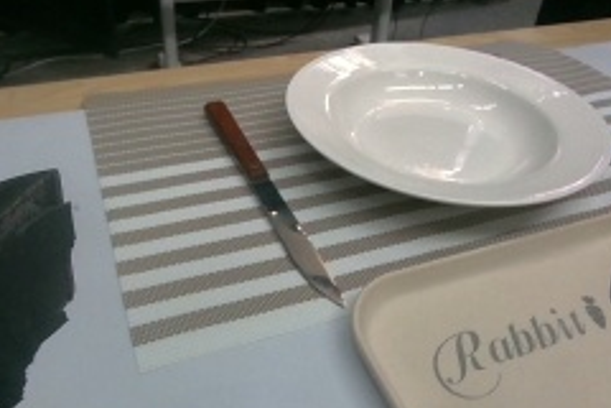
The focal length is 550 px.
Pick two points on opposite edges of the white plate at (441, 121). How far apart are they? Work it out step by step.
Actual size ≈ 20.5 cm
Edges: (289, 92), (609, 156)
Size in pixels = √((609 − 289)² + (156 − 92)²) = 326 px
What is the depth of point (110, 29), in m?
1.659
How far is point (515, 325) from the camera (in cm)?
26.6
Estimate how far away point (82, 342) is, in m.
0.250
